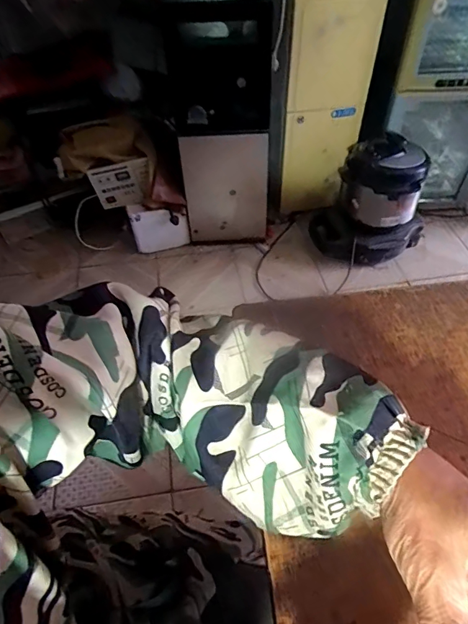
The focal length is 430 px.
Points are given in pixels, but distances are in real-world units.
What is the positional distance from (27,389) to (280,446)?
0.551ft

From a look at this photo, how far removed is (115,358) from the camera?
1.022 feet

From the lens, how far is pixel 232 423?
1.043ft

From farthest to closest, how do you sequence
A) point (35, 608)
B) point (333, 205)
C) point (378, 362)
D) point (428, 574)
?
point (333, 205)
point (378, 362)
point (35, 608)
point (428, 574)

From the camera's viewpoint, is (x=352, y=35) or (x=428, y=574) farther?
(x=352, y=35)

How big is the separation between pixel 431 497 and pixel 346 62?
1.446 m

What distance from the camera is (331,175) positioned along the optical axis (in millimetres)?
1628

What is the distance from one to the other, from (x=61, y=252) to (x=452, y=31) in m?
1.630

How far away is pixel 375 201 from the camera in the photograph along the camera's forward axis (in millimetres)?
1464

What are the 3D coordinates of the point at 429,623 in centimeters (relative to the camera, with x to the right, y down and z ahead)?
(9.8, 15.6, 21.5)

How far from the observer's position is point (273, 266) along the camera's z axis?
164.2 cm

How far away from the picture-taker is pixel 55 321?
313 mm

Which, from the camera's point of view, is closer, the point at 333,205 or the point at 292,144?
the point at 292,144

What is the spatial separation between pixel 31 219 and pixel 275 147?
944 mm

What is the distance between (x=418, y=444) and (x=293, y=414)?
0.256 feet

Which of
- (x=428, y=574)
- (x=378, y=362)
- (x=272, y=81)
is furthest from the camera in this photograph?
(x=272, y=81)

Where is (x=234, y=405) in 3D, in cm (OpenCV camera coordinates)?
(0.0, 7.1, 32.4)

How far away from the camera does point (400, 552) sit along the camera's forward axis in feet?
0.776

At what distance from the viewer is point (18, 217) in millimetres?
1605

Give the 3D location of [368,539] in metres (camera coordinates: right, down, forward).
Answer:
(0.100, 0.169, 0.318)

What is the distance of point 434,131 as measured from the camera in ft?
5.709

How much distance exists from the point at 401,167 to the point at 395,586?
1352 millimetres

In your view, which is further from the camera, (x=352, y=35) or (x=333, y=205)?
(x=333, y=205)
